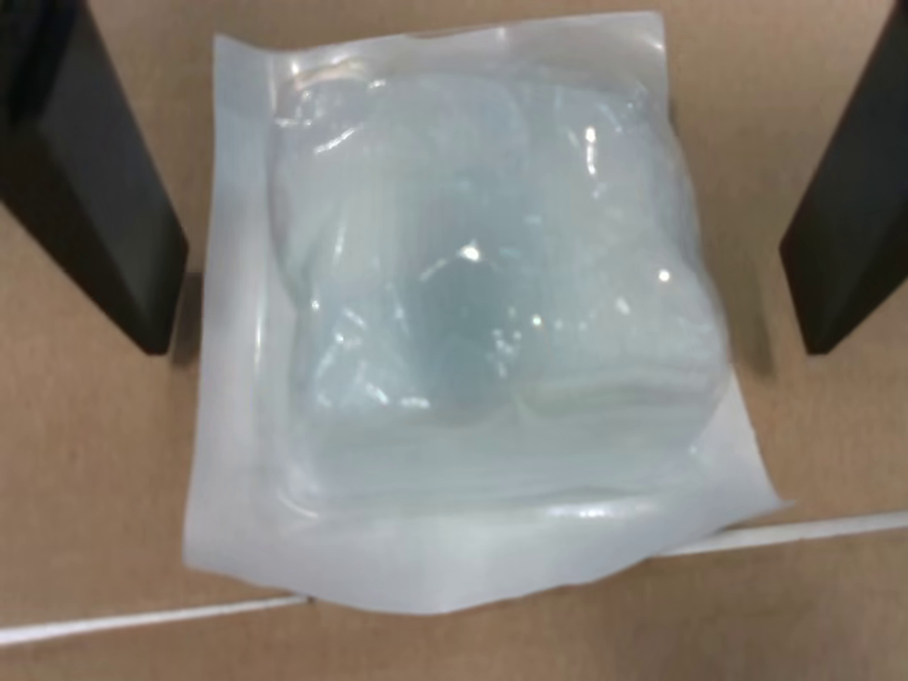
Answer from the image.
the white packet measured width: 6.5cm.
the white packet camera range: 8.8cm.
